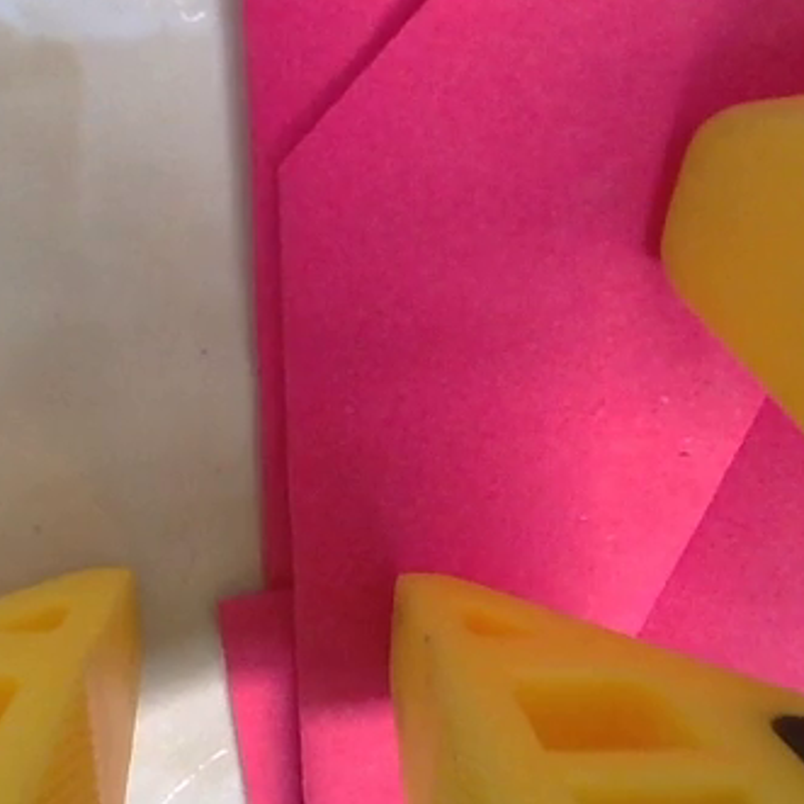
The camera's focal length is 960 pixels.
How far is the pink paper at (x=797, y=589) from where the picture was taken? -> 4.6 inches
Sideways distance, fingertips to the pink paper at (x=797, y=589)? -> 2.5 inches right
